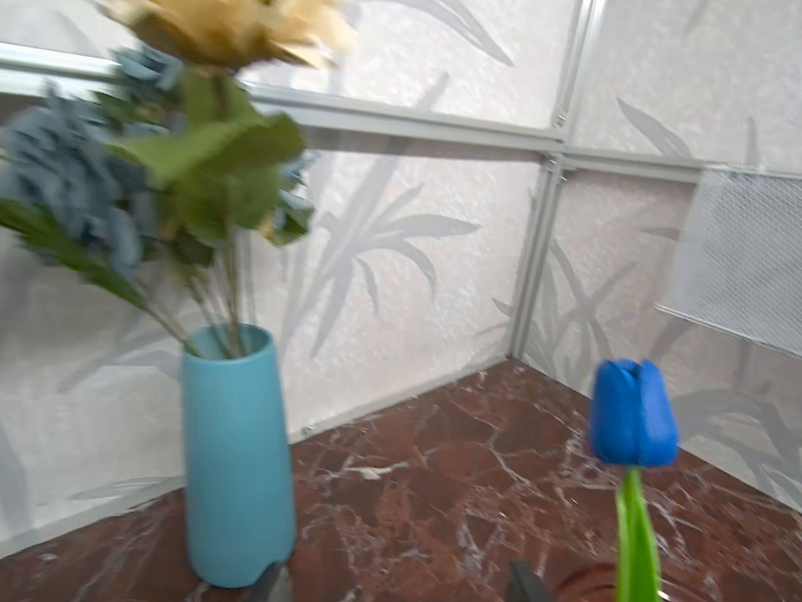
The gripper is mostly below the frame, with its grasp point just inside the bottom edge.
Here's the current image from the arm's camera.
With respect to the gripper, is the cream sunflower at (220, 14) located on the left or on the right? Confirmed: left.
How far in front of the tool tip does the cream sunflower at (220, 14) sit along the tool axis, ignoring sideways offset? Looks like 0.091 meters.
